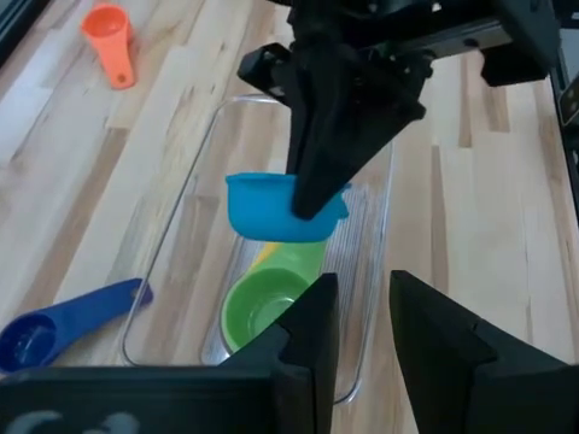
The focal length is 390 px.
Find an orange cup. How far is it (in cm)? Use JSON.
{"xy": [107, 29], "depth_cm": 53.3}
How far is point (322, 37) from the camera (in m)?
0.172
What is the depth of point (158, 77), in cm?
51.3
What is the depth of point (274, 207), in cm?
19.1
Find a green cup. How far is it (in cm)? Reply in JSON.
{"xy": [268, 288], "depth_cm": 32.9}
